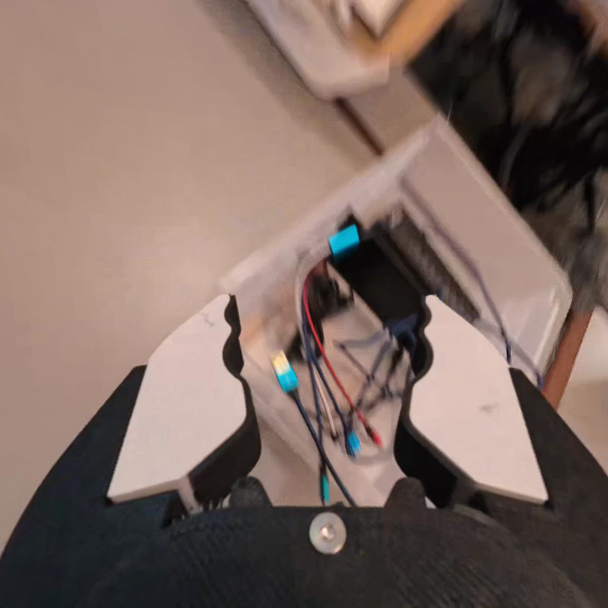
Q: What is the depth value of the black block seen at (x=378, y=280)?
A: ~11.3 inches
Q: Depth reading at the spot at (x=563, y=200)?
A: ~78.2 inches
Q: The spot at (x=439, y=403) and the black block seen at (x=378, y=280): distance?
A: ~8.7 inches
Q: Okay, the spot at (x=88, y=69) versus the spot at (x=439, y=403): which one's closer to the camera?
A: The spot at (x=439, y=403)
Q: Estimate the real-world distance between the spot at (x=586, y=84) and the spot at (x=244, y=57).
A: ~56.8 inches
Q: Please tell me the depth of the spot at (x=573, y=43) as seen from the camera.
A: ~42.6 inches
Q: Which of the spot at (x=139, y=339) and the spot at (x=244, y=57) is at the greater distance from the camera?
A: The spot at (x=244, y=57)
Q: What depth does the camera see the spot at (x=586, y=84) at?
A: ~43.6 inches
